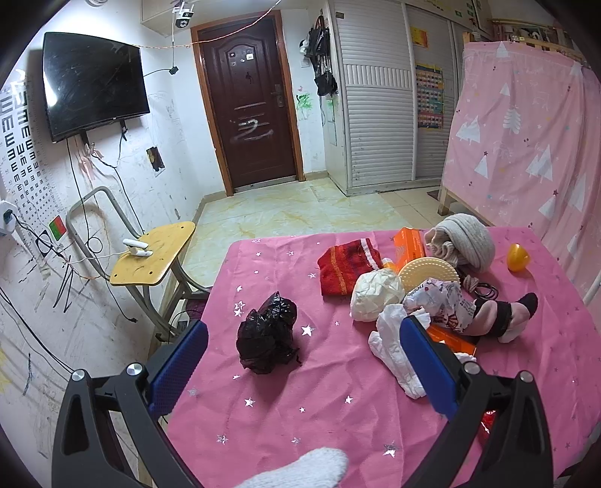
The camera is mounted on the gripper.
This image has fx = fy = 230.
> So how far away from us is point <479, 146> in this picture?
Approx. 1061 millimetres.
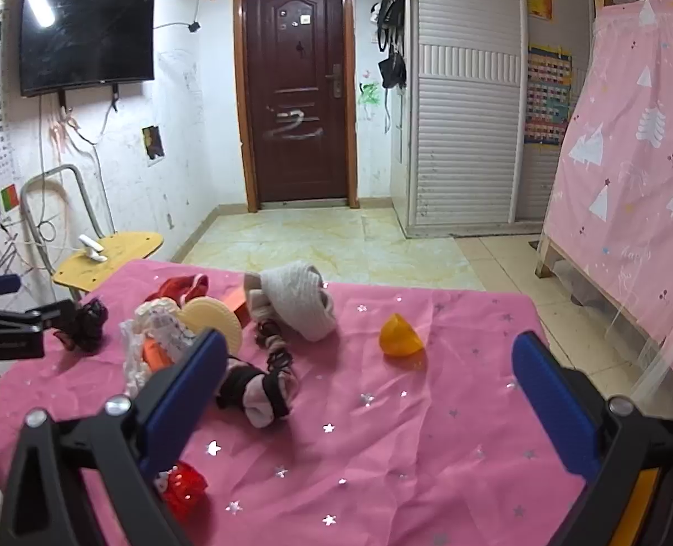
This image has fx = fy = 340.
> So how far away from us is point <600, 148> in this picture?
Approx. 1071 millimetres.
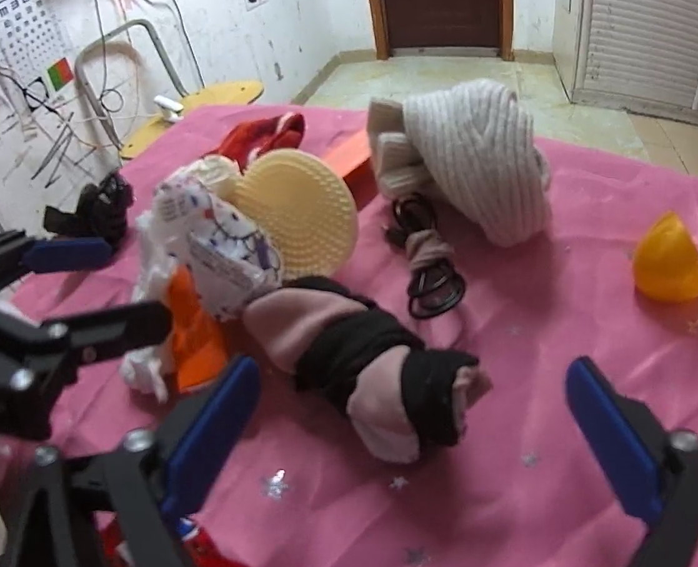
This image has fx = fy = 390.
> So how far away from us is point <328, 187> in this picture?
Approx. 167 millimetres.
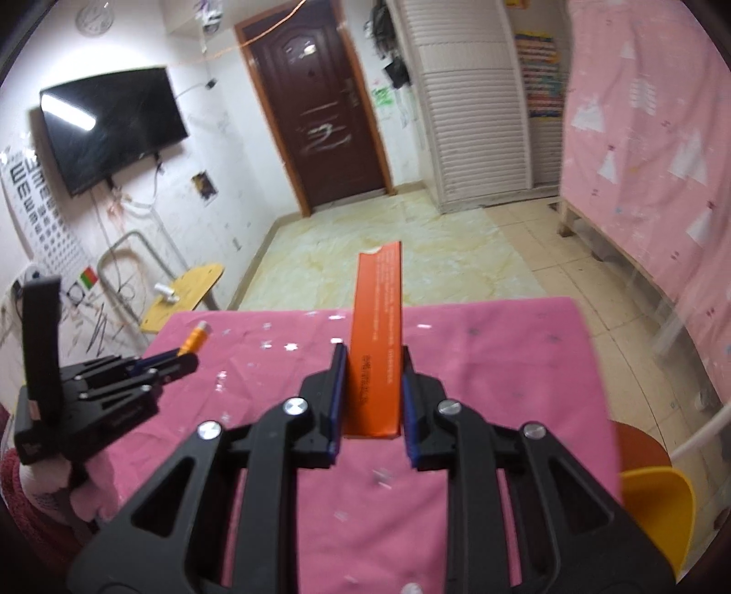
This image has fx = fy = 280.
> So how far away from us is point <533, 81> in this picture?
Approx. 1284 millimetres.
